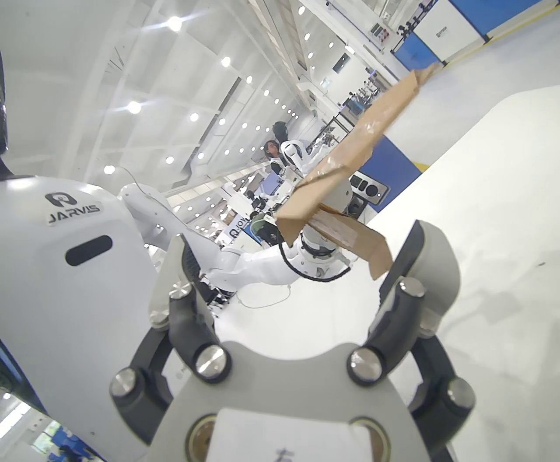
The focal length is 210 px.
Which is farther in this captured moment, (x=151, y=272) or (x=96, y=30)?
(x=96, y=30)

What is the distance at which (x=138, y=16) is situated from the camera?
280.3 centimetres

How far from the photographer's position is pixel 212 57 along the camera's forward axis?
431.0 cm

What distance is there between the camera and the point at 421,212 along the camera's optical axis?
1.787 feet

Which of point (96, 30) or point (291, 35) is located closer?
point (96, 30)

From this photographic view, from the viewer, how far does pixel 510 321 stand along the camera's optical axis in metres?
0.244

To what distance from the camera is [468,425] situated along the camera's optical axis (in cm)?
20.6

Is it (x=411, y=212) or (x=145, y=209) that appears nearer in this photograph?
(x=145, y=209)

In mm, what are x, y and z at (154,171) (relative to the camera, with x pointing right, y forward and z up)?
(-3162, 4964, 1208)

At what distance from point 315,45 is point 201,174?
16.204ft

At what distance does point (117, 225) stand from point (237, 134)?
6.864 meters

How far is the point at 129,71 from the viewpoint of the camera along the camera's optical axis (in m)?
3.221

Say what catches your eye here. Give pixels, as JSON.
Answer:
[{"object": "black cable", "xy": [286, 261]}]

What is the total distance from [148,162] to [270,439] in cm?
574.1

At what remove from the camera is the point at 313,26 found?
555.4 cm

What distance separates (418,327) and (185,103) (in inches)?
220.74

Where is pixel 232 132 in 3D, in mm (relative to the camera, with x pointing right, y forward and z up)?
(-1615, 6482, 2763)

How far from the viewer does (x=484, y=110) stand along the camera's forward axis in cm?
194.2
